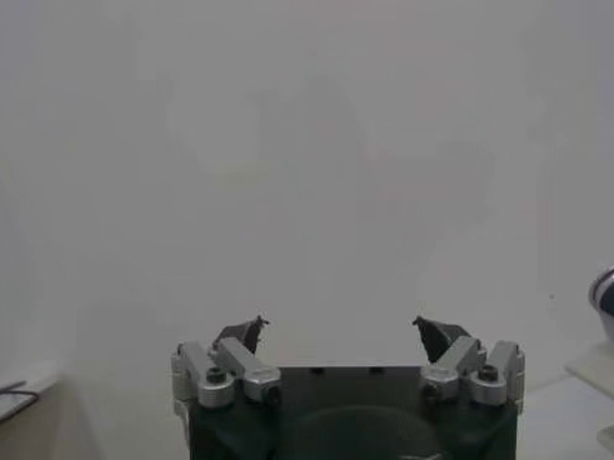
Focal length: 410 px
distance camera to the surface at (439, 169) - 61 centimeters
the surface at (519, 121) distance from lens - 60 centimeters
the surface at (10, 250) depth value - 60 centimeters
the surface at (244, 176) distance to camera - 60 centimeters
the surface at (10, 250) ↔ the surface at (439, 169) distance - 64 centimeters
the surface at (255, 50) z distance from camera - 59 centimeters
